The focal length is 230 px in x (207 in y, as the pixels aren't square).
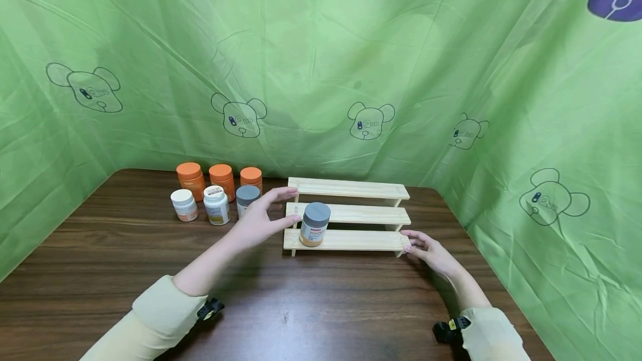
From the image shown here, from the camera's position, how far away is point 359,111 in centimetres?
57.0

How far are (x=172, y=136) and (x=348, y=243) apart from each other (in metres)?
0.522

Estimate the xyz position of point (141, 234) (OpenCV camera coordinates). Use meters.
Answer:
(-0.398, 0.134, 0.513)

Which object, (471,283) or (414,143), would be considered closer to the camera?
(471,283)

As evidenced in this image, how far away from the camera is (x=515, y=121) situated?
519 mm

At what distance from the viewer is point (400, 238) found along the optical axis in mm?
564

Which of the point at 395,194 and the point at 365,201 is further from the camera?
the point at 365,201

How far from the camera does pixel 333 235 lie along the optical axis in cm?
54.7

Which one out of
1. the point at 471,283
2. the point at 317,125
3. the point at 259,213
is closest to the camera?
the point at 259,213

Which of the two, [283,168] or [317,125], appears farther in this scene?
[283,168]

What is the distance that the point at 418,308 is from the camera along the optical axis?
47.7cm

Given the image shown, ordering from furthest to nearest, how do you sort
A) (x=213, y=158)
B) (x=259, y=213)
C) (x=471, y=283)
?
(x=213, y=158) > (x=471, y=283) > (x=259, y=213)

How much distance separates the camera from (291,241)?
1.668 ft

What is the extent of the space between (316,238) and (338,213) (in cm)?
8.8

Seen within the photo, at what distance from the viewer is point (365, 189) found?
1.897 ft

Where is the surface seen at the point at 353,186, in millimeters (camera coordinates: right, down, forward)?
(78, 17, 583)

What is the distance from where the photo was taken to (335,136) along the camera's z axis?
0.612m

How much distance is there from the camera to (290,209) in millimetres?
535

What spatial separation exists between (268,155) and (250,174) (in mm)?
88

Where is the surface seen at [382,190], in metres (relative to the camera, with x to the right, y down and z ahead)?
(0.149, 0.030, 0.580)

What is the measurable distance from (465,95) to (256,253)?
0.661 m

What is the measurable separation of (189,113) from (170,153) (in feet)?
0.497

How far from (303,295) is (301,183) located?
0.261 m
